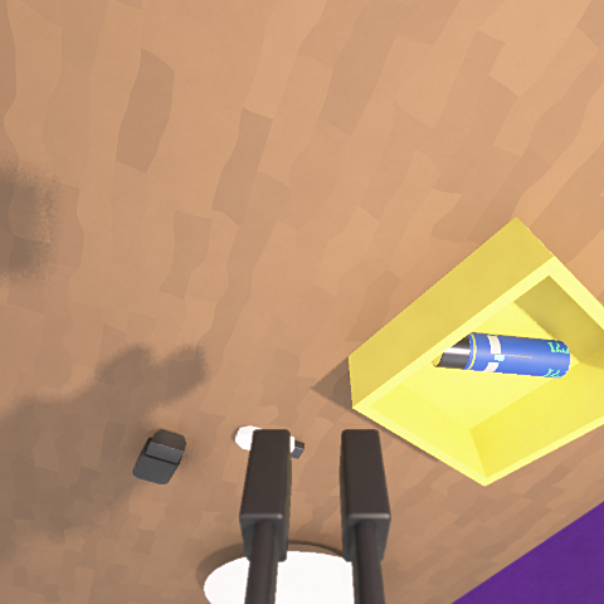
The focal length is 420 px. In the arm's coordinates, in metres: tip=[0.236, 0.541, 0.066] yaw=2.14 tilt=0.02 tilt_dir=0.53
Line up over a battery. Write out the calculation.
Battery: pixel (506, 355)
Going straight down, the gripper lands at: (317, 250)
Error right in the picture ≈ 0.100 m
Error up in the picture ≈ -0.050 m
Picture right, in the arm's axes = (cos(yaw), sin(yaw)) = (cos(2.14), sin(2.14)) = (-0.539, 0.842)
Picture up, in the arm's axes = (-sin(yaw), cos(yaw)) = (-0.842, -0.539)
Move = error right * picture right + error up * picture up = 0.100 * (-0.539, 0.842) + (-0.050) * (-0.842, -0.539) = (-0.012, 0.111) m
New position = tip + move = (0.236, 0.541) + (-0.012, 0.111) = (0.224, 0.652) m
Length of the move = sqrt((-0.012)^2 + 0.111^2) = 0.112 m
Lined up already (within 0.02 m)? 0.112 >= 0.02, so no
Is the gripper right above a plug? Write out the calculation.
Plug: pixel (160, 457)
Going straight down, the gripper lands at: (317, 250)
Error right in the picture ≈ -0.105 m
Error up in the picture ≈ -0.151 m
Picture right, in the arm's axes = (cos(yaw), sin(yaw)) = (cos(2.14), sin(2.14)) = (-0.539, 0.842)
Picture up, in the arm's axes = (-sin(yaw), cos(yaw)) = (-0.842, -0.539)
Move = error right * picture right + error up * picture up = -0.105 * (-0.539, 0.842) + (-0.151) * (-0.842, -0.539) = (0.184, -0.007) m
New position = tip + move = (0.236, 0.541) + (0.184, -0.007) = (0.420, 0.534) m
Length of the move = sqrt(0.184^2 + (-0.007)^2) = 0.184 m
Lined up (within 0.02 m)? 0.184 >= 0.02, so no
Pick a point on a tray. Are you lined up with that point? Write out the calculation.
Tray: pixel (496, 405)
Going straight down, the gripper lands at: (317, 250)
Error right in the picture ≈ 0.116 m
Error up in the picture ≈ -0.111 m
Picture right, in the arm's axes = (cos(yaw), sin(yaw)) = (cos(2.14), sin(2.14)) = (-0.539, 0.842)
Picture up, in the arm's axes = (-sin(yaw), cos(yaw)) = (-0.842, -0.539)
Move = error right * picture right + error up * picture up = 0.116 * (-0.539, 0.842) + (-0.111) * (-0.842, -0.539) = (0.031, 0.158) m
New position = tip + move = (0.236, 0.541) + (0.031, 0.158) = (0.267, 0.699) m
Length of the move = sqrt(0.031^2 + 0.158^2) = 0.161 m
Lined up (within 0.02 m)? 0.161 >= 0.02, so no
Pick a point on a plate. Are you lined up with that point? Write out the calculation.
Plate: pixel (293, 581)
Going straight down, the gripper lands at: (317, 250)
Error right in the picture ≈ -0.022 m
Error up in the picture ≈ -0.373 m
Picture right, in the arm's axes = (cos(yaw), sin(yaw)) = (cos(2.14), sin(2.14)) = (-0.539, 0.842)
Picture up, in the arm's axes = (-sin(yaw), cos(yaw)) = (-0.842, -0.539)
Move = error right * picture right + error up * picture up = -0.022 * (-0.539, 0.842) + (-0.373) * (-0.842, -0.539) = (0.326, 0.183) m
New position = tip + move = (0.236, 0.541) + (0.326, 0.183) = (0.562, 0.724) m
Length of the move = sqrt(0.326^2 + 0.183^2) = 0.374 m
Lined up (within 0.02 m)? 0.374 >= 0.02, so no
